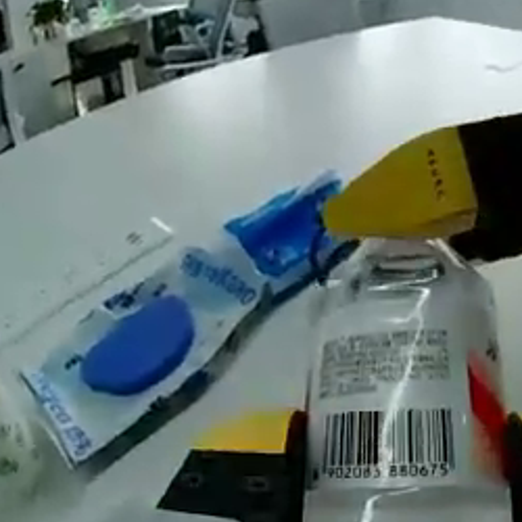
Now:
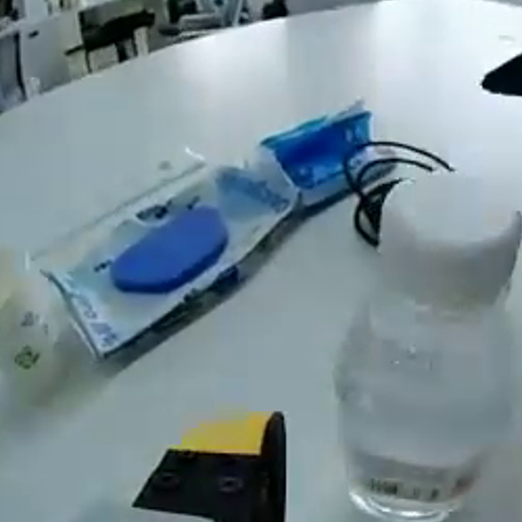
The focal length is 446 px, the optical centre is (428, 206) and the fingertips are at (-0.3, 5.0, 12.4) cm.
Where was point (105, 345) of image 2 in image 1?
[79, 453]
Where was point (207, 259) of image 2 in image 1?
[174, 359]
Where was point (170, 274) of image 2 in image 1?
[138, 375]
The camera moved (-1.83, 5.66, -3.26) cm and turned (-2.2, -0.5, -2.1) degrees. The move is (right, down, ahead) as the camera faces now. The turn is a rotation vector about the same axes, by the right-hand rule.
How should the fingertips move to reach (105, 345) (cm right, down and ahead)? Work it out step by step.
Same point in image 1: (79, 453)
Lens distortion: too large to triangulate
Estimated depth ~ 24.0 cm
Right of the camera ~ -22.6 cm
Down from the camera ~ 9.7 cm
From the fingertips = (right, down, depth) - fingertips = (-22.6, 9.7, 24.0) - (-0.3, 5.0, 12.4) = (-22.3, 4.7, 11.6) cm
If I closed now, would that point be between the fingertips? no
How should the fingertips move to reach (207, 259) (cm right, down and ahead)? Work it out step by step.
Same point in image 1: (174, 359)
Lens distortion: too large to triangulate
Estimated depth ~ 32.4 cm
Right of the camera ~ -17.6 cm
Down from the camera ~ 4.3 cm
From the fingertips = (right, down, depth) - fingertips = (-17.6, 4.3, 32.4) - (-0.3, 5.0, 12.4) = (-17.3, -0.7, 20.0) cm
If I closed now, would that point be between the fingertips? no
